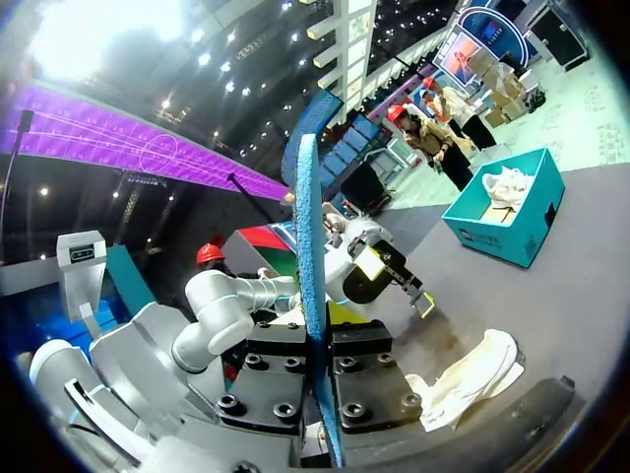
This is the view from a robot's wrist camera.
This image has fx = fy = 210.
> Can you tell how far pixel <175, 127> is from the camera in metres? Round it.
4.3
> what is distance of pixel <351, 100> to the camera
(Unit: metres) Round it.
7.4
> Which one is deeper in the image, pixel <208, 328> or pixel <446, 198>?
pixel <446, 198>
